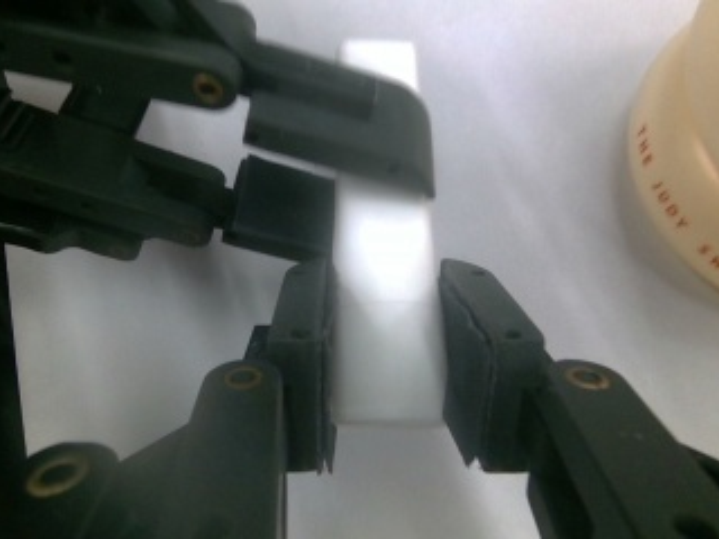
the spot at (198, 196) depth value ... 117 mm
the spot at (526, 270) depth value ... 153 mm
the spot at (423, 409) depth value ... 78 mm
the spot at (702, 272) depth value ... 136 mm
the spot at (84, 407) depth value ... 157 mm
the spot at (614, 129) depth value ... 163 mm
